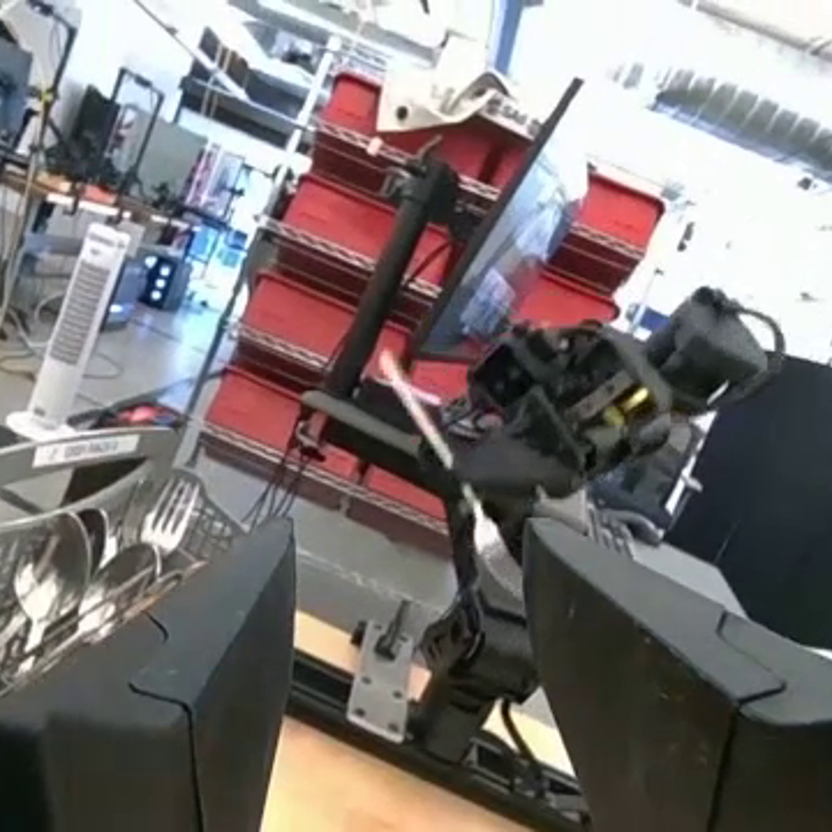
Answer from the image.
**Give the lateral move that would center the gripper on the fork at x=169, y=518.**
I'd say 5.3 in to the left.

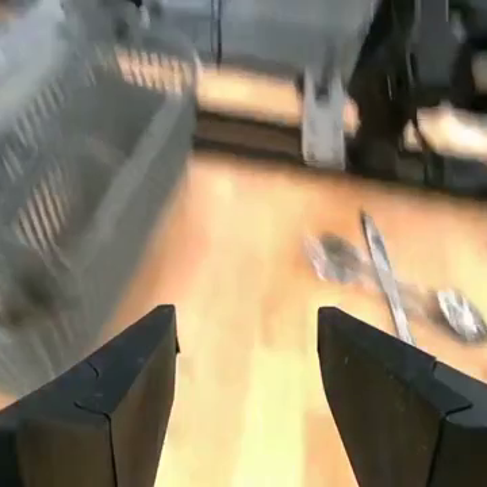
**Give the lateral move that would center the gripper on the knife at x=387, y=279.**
I'd say 6.3 in to the right.

